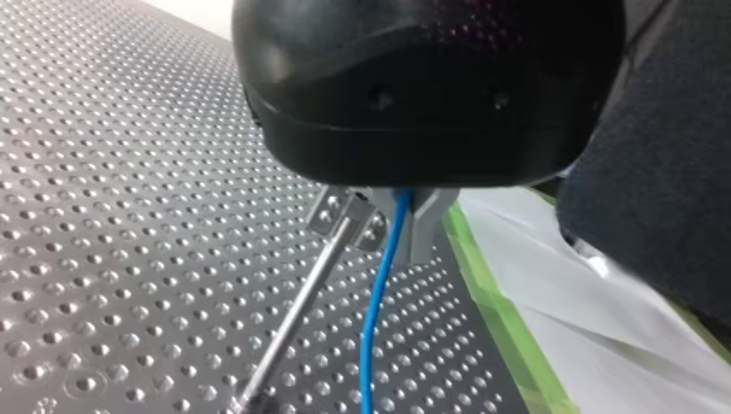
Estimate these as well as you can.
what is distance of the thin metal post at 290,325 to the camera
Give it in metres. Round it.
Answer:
0.23 m
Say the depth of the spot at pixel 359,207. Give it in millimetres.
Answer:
203 mm
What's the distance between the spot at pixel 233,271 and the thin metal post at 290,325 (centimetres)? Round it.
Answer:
11 cm
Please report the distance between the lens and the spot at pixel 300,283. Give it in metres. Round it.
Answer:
0.35 m
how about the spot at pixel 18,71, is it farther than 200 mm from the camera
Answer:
yes
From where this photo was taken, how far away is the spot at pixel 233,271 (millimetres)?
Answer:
329 mm
